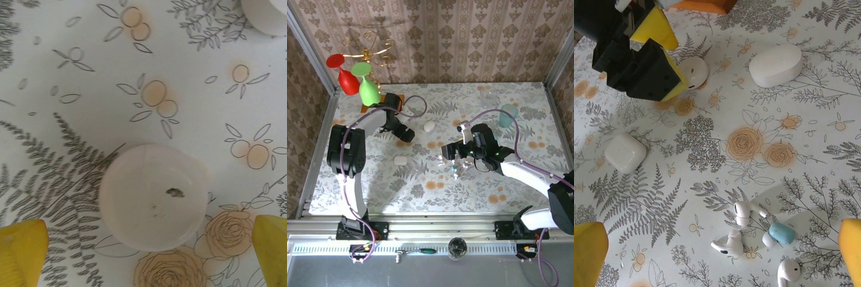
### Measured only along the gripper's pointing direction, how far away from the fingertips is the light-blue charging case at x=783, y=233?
Ignoring sideways offset, the light-blue charging case at x=783, y=233 is ahead of the fingertips along the tool axis by 74 millimeters.

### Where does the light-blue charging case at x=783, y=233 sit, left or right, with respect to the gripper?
Aligning the TCP with the light-blue charging case at x=783, y=233 requires a shift to the right.

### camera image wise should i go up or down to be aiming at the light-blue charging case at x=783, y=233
To point straight at the light-blue charging case at x=783, y=233, the robot's hand shifts in its camera picture down.

